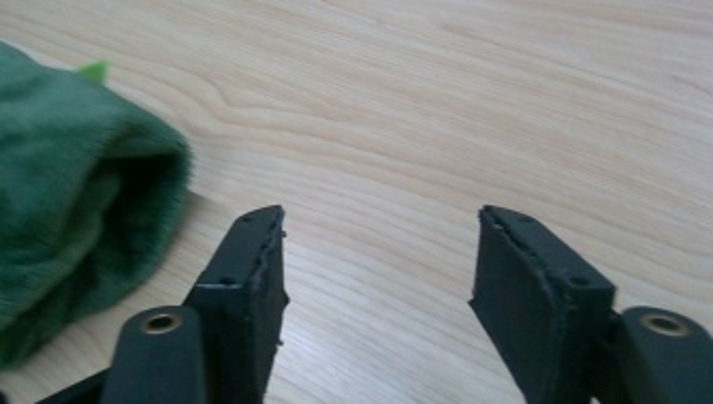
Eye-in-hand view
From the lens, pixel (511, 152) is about 20 cm away.
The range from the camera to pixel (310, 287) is 17 cm.
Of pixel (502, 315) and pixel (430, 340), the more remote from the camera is pixel (430, 340).
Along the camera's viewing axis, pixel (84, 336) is 16 cm out.
